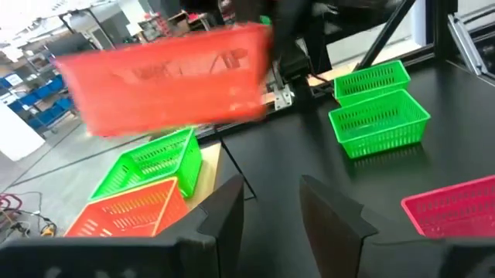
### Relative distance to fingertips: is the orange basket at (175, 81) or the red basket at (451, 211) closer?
the orange basket

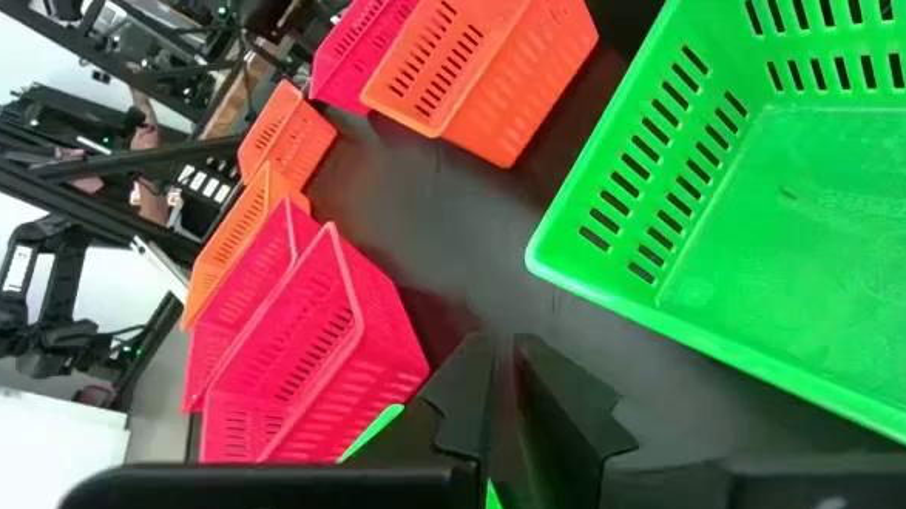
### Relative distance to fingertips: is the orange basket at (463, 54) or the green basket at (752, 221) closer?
the green basket

